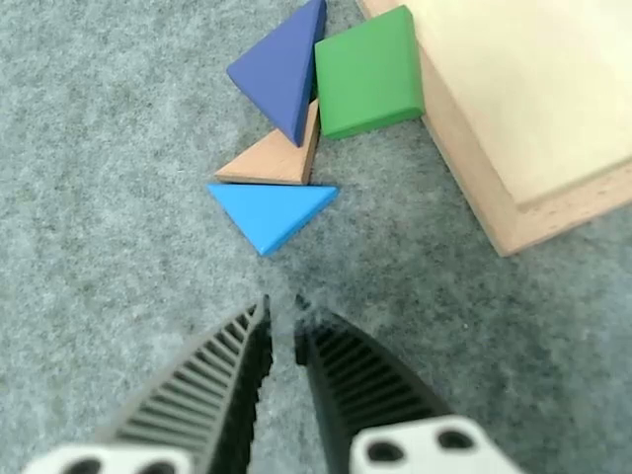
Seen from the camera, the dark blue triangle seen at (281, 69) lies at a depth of 16.6 cm.
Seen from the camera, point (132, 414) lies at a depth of 8.5 cm.
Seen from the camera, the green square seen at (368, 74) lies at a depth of 15.1 cm.
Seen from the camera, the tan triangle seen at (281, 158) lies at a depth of 16.0 cm.
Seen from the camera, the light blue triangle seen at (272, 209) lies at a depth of 15.7 cm.
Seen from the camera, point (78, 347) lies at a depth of 17.3 cm.
